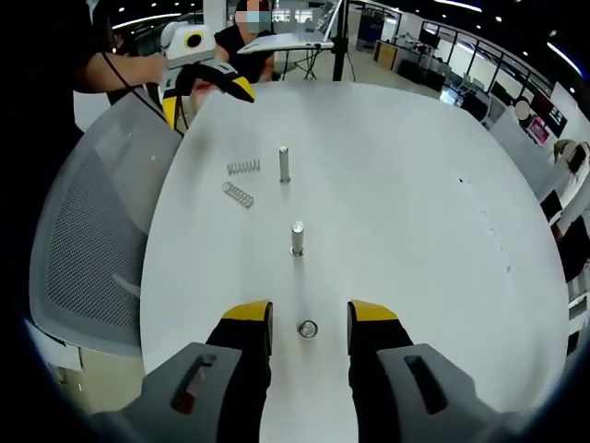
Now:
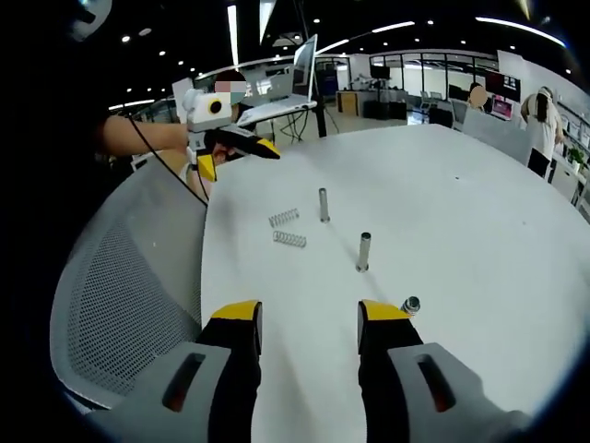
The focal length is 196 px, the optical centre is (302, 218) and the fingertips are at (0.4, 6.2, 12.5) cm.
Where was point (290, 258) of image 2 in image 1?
[232, 216]
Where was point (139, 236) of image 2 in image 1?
[111, 166]
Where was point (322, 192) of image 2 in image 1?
[283, 151]
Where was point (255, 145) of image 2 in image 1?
[231, 84]
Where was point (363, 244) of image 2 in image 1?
[295, 234]
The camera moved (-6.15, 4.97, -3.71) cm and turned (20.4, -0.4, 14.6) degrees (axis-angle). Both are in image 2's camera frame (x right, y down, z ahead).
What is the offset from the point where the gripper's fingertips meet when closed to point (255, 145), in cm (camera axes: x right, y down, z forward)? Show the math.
Match in image 1: (231, 84)
Lens distortion: too large to triangulate
Depth by eye: about 29.4 cm
Right of the camera: about -7.6 cm
Down from the camera: about -11.8 cm
From the fingertips = (right, down, depth) - fingertips = (-7.6, -11.8, 29.4) - (0.4, 6.2, 12.5) = (-8.0, -18.0, 16.9) cm
Would closing now pinch that exact spot? no
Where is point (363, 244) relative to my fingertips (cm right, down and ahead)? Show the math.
Match in image 1: (295, 234)
Lens distortion: small
With the camera's turn undone = (295, 234) rotated by (-20.4, 0.4, -14.6) degrees = (310, 310)
Disparity in y = 310 - 244 = 66 px
Pixels from centre = 310 - 218 = 92 px
Depth = (focal length * move down - pixels from centre * move ahead) / disparity = (196 * 4.97 - 92 * (-3.71)) / 66 = (974.12 - (-341.32)) / 66 = 1315.44 / 66 = 19.9 cm
Right of the camera: about 6.5 cm
Down from the camera: about 2.7 cm
From the fingertips = (right, down, depth) - fingertips = (6.5, 2.7, 19.9) - (0.4, 6.2, 12.5) = (6.1, -3.5, 7.4) cm
Would closing now pinch that exact spot? no
